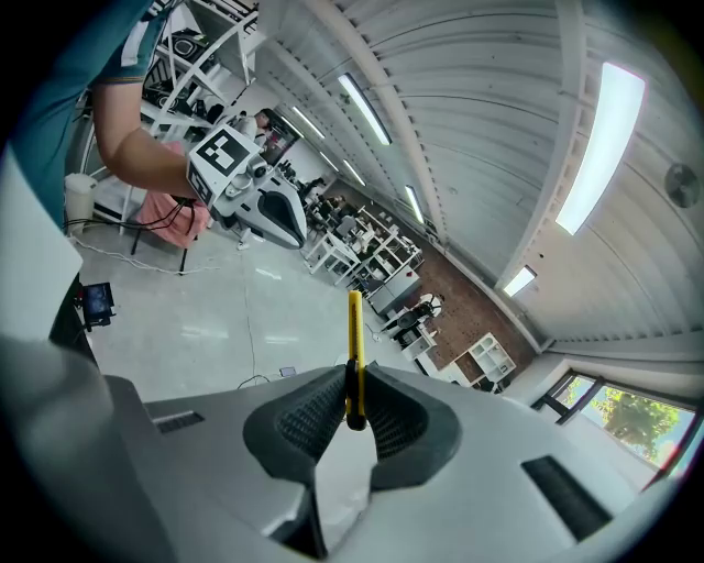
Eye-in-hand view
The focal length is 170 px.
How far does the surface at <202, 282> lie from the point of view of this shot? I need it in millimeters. 1439 millimeters
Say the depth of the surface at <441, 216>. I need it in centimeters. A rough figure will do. 409 centimeters
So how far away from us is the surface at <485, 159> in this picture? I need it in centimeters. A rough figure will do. 156 centimeters
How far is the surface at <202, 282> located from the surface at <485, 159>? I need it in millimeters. 3724 millimeters
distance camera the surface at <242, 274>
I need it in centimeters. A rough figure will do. 203 centimeters
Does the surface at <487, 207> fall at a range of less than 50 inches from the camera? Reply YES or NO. NO
